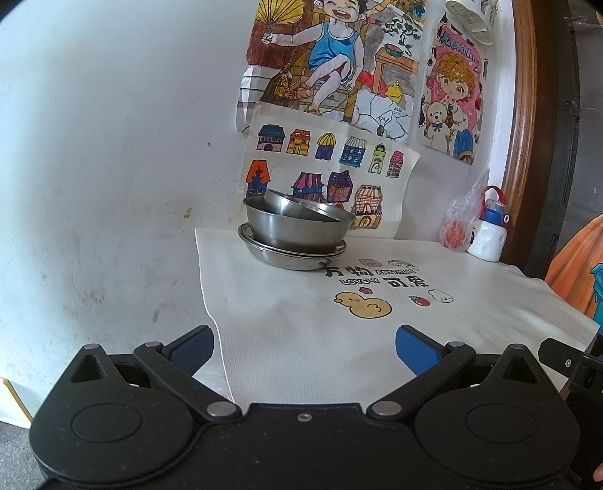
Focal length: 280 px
As for the larger bowl located at [298, 230] and the white printed tablecloth located at [320, 339], the farther away is the larger bowl.
As the crow flies, the small bowl located at [290, 205] to the red handle located at [499, 191] is 63 centimetres.
From the lens, the spot at [266, 148] is about 46 centimetres away.
Looking at the red handle located at [499, 191] and the shallow steel plate located at [286, 258], the one further back is the red handle.
